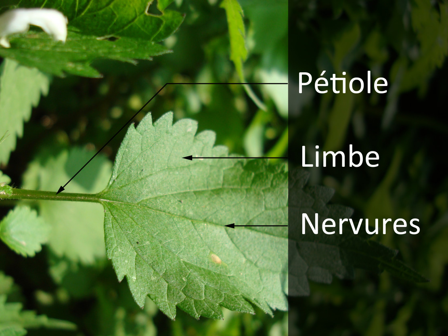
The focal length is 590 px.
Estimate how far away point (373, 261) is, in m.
0.178
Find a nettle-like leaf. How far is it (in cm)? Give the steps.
Location: (195, 221)
Edges: (122, 143), (276, 307)
Apparent size = √((276 − 122)² + (307 − 143)²) = 225 px
Real size ≈ 6.9 cm
Depth = focal length × real size ÷ apparent size = 590 × 6.9 ÷ 225 = 18.1 cm
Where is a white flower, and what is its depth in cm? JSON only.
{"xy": [23, 23], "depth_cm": 13.6}
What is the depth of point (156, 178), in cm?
18.5
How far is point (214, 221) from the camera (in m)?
0.185
